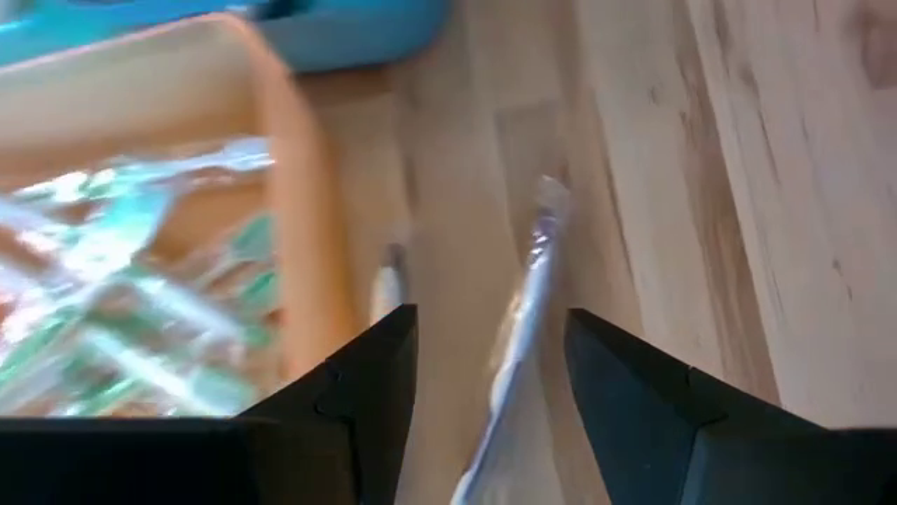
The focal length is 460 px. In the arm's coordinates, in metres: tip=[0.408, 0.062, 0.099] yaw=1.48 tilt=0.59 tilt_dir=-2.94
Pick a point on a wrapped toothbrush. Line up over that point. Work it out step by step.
Wrapped toothbrush: at (526, 303)
Where the gripper would land: (515, 342)
Offset right in the picture ≈ 0.006 m
Offset up in the picture ≈ 0.016 m
Picture right, in the arm's axes = (cos(yaw), sin(yaw)) = (cos(1.48), sin(1.48)) = (0.091, 0.996)
Picture up, in the arm's axes = (-sin(yaw), cos(yaw)) = (-0.996, 0.091)
Move = offset right * picture right + offset up * picture up = 0.006 * (0.091, 0.996) + 0.016 * (-0.996, 0.091) = (-0.015, 0.007) m
New position = tip + move = (0.408, 0.062) + (-0.015, 0.007) = (0.393, 0.069) m
Length of the move = sqrt((-0.015)^2 + 0.007^2) = 0.017 m
Lined up before moving (within 0.02 m)? 0.017 < 0.02, so yes
